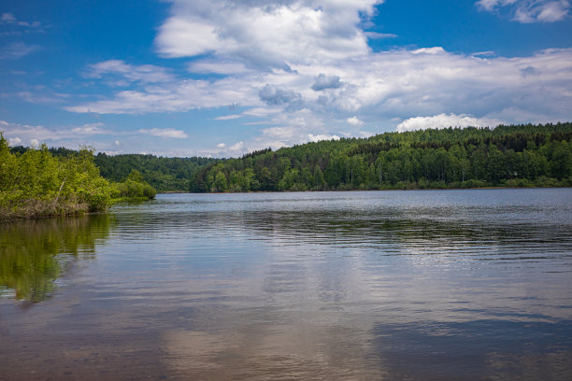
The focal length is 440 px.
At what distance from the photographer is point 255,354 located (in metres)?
8.84

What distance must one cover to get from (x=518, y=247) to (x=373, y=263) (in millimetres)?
9854

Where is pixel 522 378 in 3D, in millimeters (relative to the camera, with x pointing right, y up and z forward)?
(4201, -3339, 7719)

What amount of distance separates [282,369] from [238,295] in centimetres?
597

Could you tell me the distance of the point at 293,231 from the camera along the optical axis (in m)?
35.2

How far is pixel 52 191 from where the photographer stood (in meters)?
51.7

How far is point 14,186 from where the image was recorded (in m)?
45.6

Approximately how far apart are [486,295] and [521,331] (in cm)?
357

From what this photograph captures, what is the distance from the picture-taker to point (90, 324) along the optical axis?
35.5 feet

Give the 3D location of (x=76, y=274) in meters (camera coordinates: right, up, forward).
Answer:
(-8.39, -3.34, 17.41)

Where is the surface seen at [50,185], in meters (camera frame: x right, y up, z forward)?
(-27.47, 0.60, 50.88)

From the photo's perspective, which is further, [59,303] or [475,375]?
[59,303]

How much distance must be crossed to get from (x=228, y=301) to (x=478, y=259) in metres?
13.0

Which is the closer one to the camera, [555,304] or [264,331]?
[264,331]

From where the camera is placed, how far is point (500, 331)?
33.2ft

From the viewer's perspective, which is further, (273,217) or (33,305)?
(273,217)

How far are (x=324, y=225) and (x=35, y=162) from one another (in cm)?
3434

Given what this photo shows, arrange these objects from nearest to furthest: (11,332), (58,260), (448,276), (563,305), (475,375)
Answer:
(475,375) < (11,332) < (563,305) < (448,276) < (58,260)

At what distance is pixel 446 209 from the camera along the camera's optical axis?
2405 inches

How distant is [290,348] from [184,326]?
2998 mm

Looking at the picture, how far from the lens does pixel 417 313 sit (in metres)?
11.7

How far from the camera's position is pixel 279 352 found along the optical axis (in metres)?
8.96

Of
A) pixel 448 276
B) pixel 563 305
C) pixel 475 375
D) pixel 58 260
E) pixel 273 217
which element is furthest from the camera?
pixel 273 217
